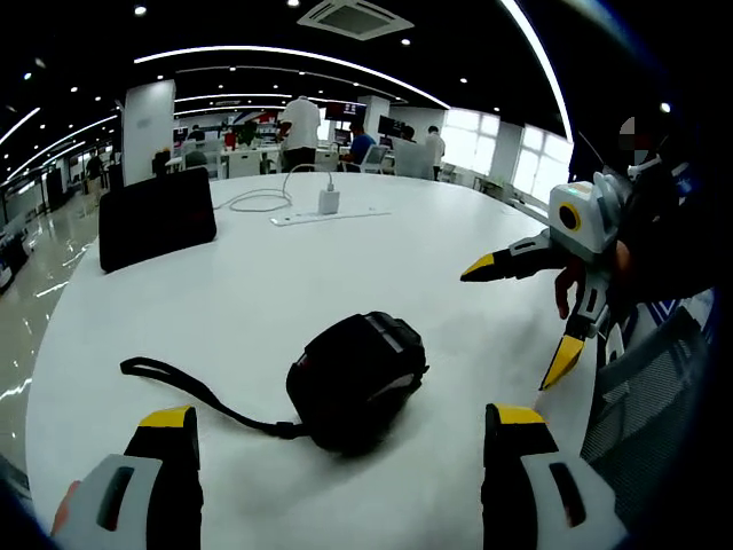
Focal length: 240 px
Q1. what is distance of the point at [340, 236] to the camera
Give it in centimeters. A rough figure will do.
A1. Around 43 cm.

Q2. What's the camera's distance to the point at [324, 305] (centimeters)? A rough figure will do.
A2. Roughly 27 cm from the viewpoint.

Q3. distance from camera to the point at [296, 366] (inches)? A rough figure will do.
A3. It's about 5 in away.

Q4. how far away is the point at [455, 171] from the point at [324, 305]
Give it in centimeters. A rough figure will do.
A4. My estimate is 613 cm.

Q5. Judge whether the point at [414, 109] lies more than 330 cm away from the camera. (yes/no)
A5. Yes

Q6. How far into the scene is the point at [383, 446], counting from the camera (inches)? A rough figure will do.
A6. Roughly 6 in.

